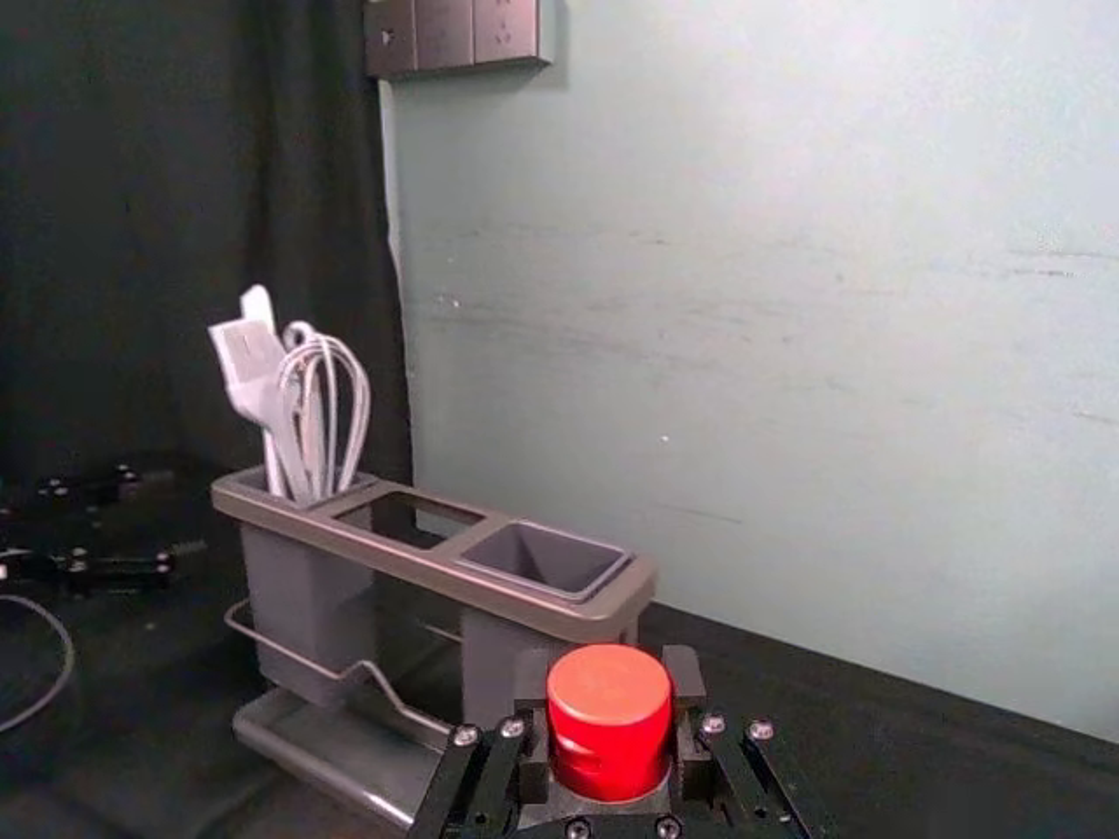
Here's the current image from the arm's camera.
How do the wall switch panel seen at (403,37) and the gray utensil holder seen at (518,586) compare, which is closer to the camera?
The gray utensil holder.
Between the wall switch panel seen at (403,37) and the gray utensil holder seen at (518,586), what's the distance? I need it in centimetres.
82.6 cm.
